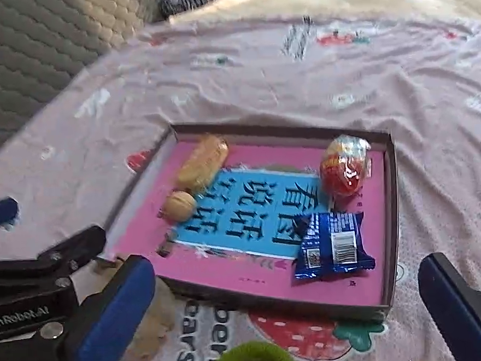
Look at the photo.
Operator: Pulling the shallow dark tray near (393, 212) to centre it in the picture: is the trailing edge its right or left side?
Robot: right
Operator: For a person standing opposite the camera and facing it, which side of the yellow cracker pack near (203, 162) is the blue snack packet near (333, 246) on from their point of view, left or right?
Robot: left
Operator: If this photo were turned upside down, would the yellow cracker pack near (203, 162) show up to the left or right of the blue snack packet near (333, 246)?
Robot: right
